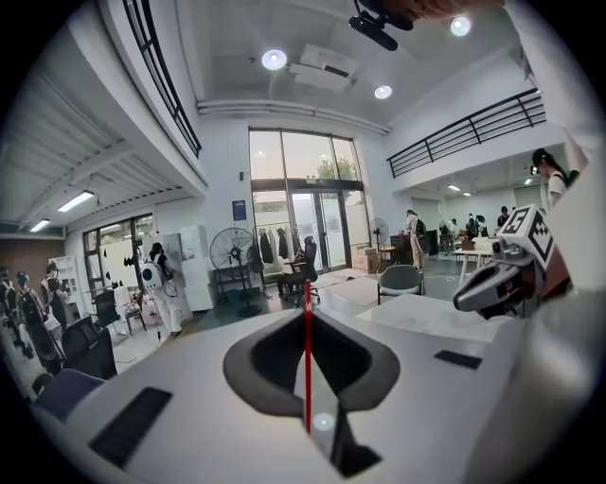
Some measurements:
farthest of point 274,200 and point 385,207: point 385,207
point 385,284 distance from viewpoint: 1.3 metres
nearer the camera, point 252,303 or point 408,250: point 252,303
point 364,293 depth estimate: 2.4 metres
point 365,199 z-depth: 4.4 metres
Euclidean point 365,199–point 364,293: 3.2 metres
